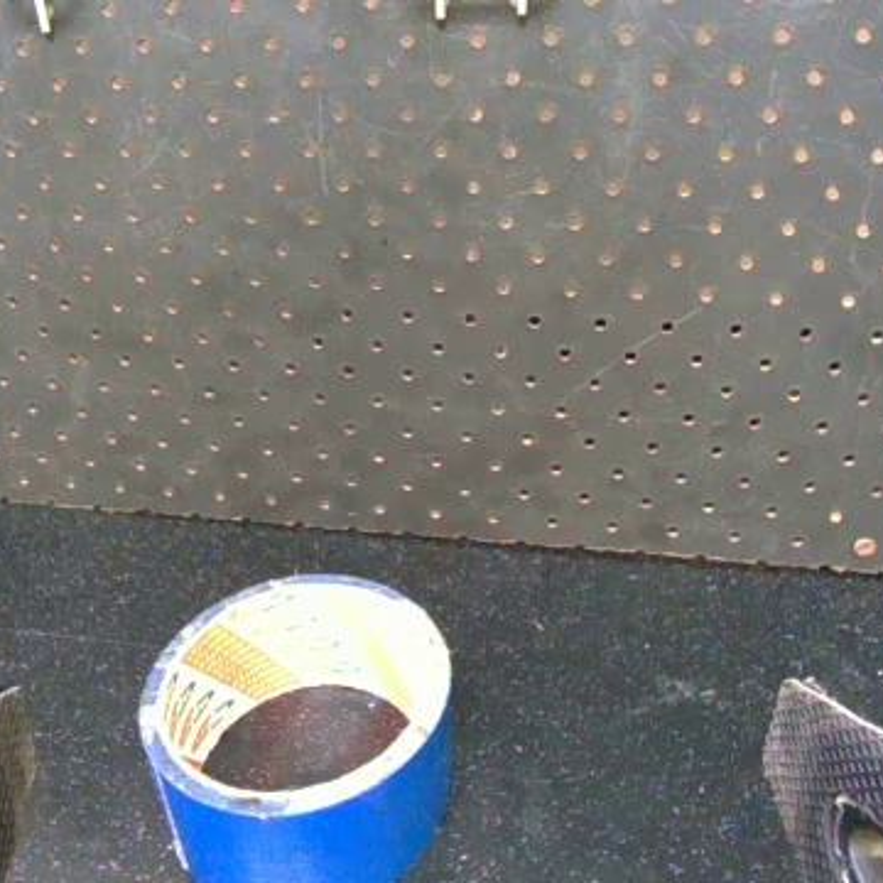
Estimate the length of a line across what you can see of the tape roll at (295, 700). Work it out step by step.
Real size ≈ 8.4 cm
Edges: (141, 728), (450, 728)
Size in pixels = 450 - 141 = 309 px
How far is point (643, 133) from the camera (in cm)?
29.2
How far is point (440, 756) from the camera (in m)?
0.229
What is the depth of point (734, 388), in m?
0.323
